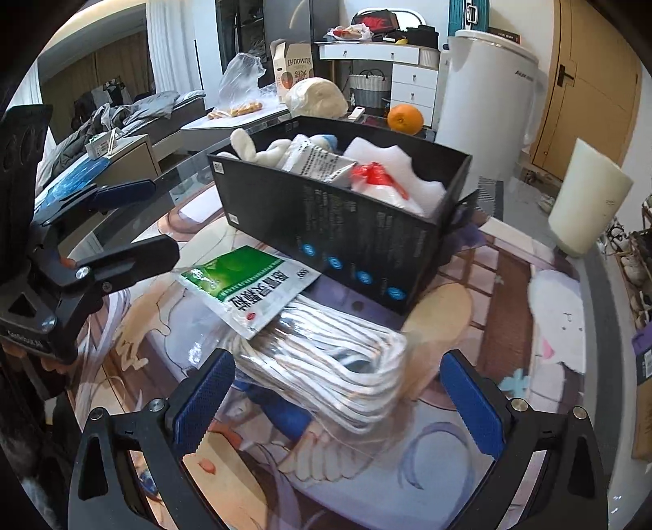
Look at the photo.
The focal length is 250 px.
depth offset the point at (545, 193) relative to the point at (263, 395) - 177 mm
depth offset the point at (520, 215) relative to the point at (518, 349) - 107 mm
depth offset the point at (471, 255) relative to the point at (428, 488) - 102 mm
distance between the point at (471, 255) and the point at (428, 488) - 177 mm
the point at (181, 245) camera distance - 201 mm
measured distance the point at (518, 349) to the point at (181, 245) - 292 mm
